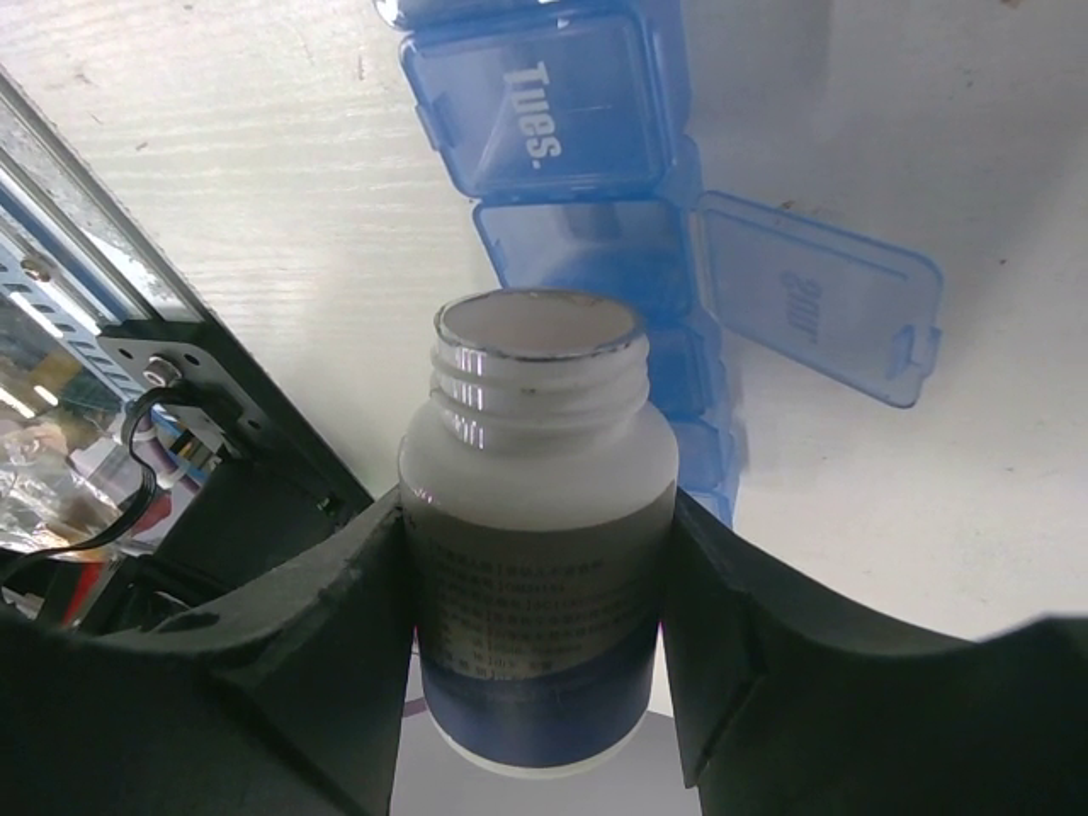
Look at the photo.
The span of the white pill bottle @ (538, 454) along its longest direction is 9 cm.
The span of the white pill bottle @ (538, 454) from edge to edge is 4 cm.
